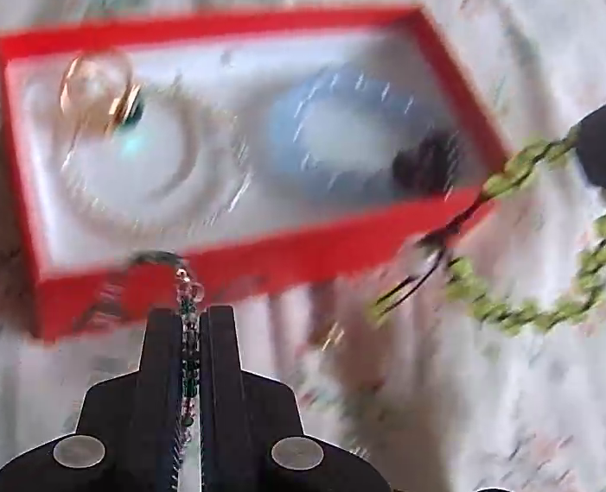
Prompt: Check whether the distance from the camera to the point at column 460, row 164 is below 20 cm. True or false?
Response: false

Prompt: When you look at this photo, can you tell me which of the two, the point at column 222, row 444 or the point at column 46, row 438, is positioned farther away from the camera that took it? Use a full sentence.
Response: Out of the point at column 222, row 444 and the point at column 46, row 438, the one further from the camera is the point at column 46, row 438.

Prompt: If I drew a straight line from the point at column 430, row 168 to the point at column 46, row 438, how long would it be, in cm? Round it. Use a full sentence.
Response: From the point at column 430, row 168 to the point at column 46, row 438 it is 16 cm.

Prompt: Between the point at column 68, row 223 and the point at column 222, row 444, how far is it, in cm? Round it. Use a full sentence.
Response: The point at column 68, row 223 lies at a distance from the point at column 222, row 444 of about 13 cm.

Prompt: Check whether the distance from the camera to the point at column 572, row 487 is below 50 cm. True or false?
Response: true

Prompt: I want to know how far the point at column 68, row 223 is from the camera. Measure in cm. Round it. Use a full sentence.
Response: The distance between the camera and the point at column 68, row 223 comes out to 19 cm.

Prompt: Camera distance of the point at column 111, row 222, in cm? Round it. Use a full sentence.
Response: The distance between the lens and the point at column 111, row 222 is 20 cm.

